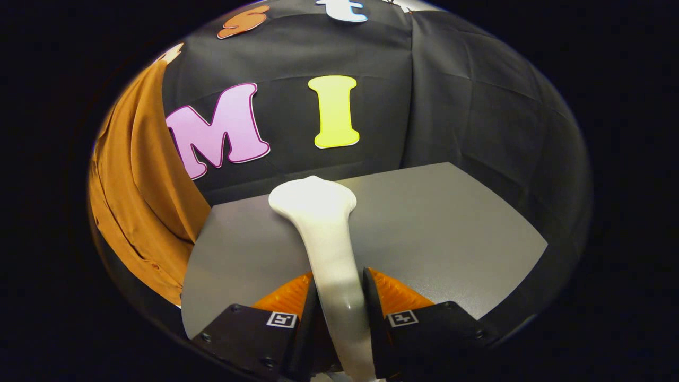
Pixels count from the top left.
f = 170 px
less depth (the point at [346, 80] vs the grey table at [451, 228]) ... the grey table at [451, 228]
distance from camera to the point at [370, 255] ... 6.6 in
the point at [449, 88] depth estimate ... 17.4 in
